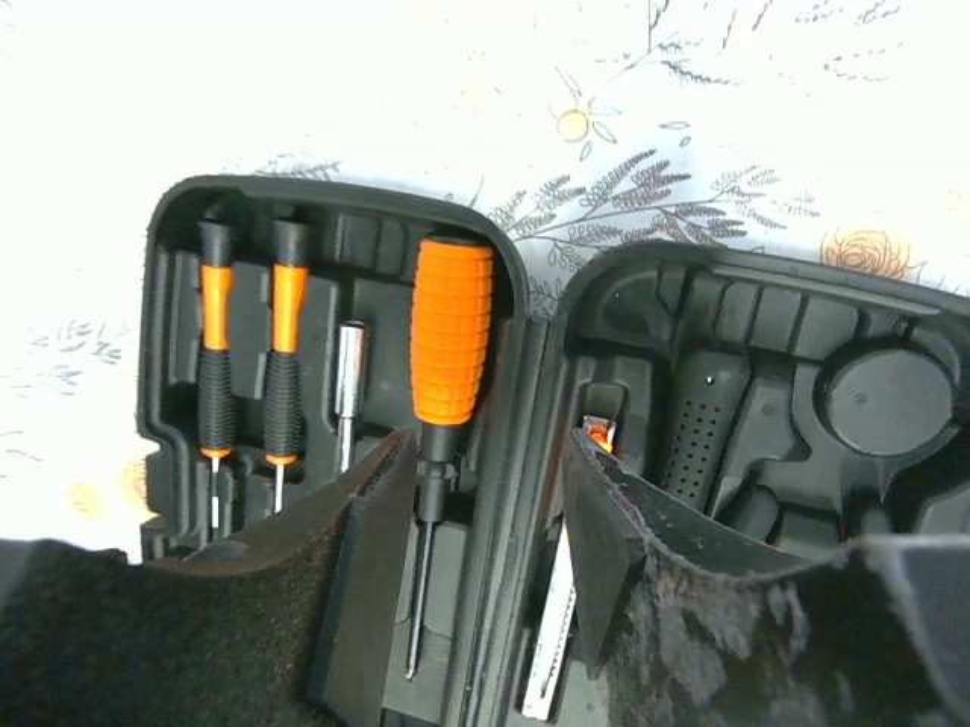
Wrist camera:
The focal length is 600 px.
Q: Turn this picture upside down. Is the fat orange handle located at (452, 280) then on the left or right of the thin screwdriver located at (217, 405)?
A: left
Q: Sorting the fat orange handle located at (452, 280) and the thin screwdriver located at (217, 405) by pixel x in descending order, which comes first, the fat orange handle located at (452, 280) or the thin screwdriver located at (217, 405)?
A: the fat orange handle
